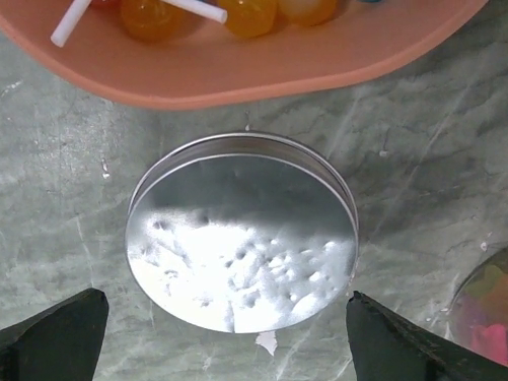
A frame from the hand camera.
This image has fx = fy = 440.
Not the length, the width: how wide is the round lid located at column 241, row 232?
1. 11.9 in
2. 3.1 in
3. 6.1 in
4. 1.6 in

2. 3.1 in

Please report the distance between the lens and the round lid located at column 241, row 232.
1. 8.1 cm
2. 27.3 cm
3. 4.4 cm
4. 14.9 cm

4. 14.9 cm

